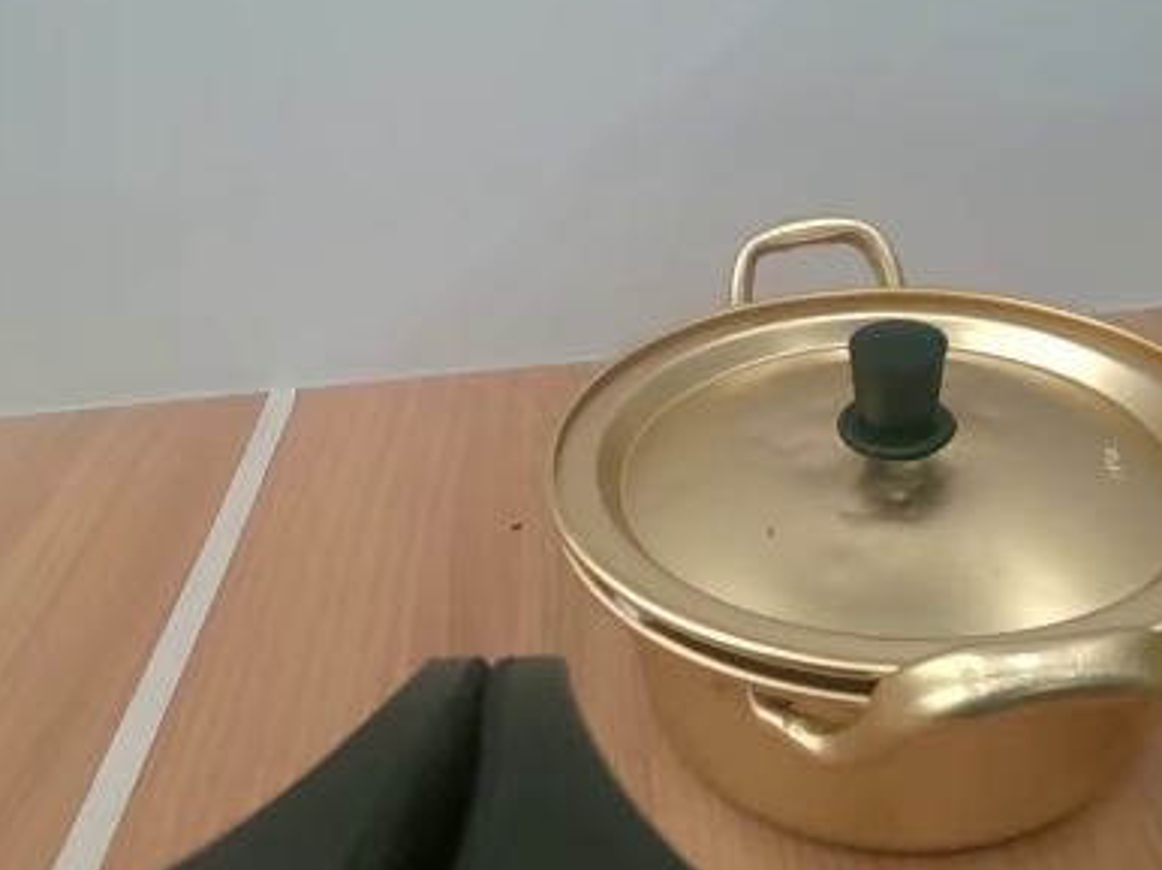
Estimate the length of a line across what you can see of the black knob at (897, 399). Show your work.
True size: about 3.3 cm
Endpoints: (897, 320), (897, 462)
Size in the image = 462 - 320 = 142 px
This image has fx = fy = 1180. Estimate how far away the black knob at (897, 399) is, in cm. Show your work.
Distance from the camera = focal length * true size / size in the image = 1180 * 3.3 / 142 = 27.4 cm
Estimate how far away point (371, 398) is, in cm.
49.5
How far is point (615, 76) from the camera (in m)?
0.44
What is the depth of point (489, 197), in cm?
46.3
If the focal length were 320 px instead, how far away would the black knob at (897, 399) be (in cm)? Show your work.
Distance from the camera = focal length * true size / size in the image = 320 * 3.3 / 142 = 7.4 cm
